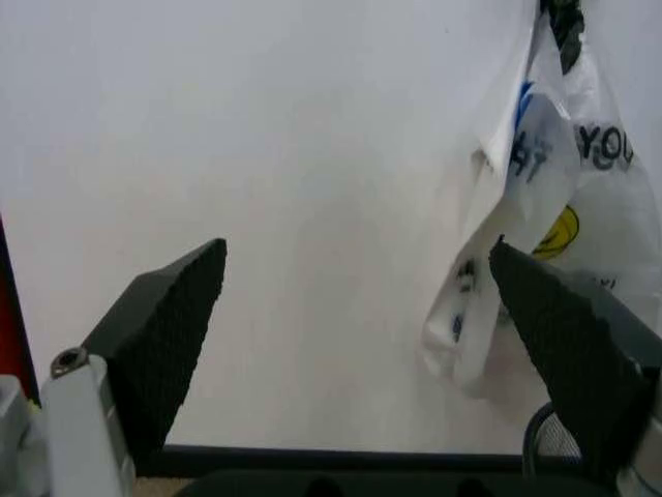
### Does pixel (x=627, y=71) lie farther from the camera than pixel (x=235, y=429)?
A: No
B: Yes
A

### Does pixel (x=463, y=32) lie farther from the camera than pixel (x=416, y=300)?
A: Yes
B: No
B

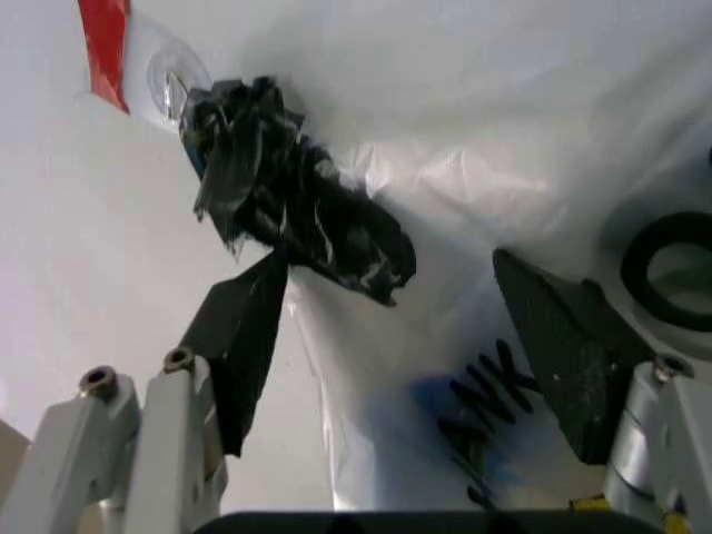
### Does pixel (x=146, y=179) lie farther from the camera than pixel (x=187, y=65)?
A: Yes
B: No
A

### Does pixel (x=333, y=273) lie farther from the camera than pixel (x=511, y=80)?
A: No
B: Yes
B

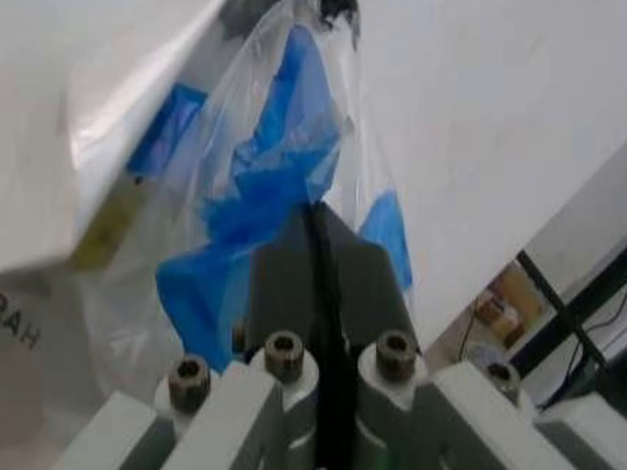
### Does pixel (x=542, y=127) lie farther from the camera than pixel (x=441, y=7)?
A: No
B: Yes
B

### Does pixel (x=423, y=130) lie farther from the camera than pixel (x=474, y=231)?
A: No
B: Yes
A

